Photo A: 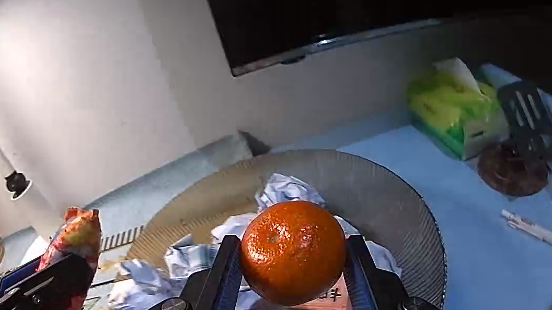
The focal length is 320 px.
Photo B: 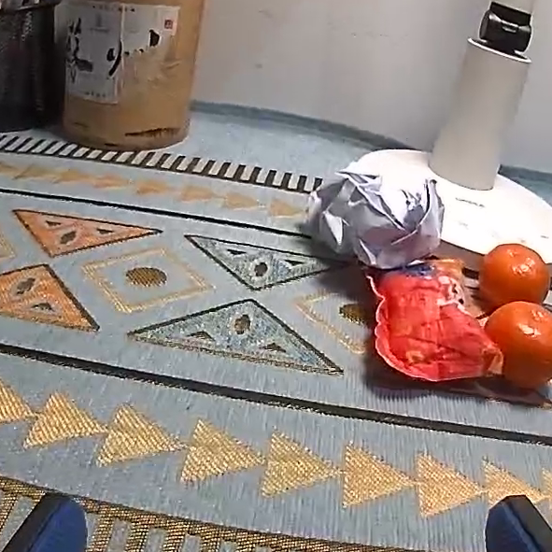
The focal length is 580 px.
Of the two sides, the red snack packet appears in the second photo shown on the right.
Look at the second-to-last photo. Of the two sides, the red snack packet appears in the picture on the left.
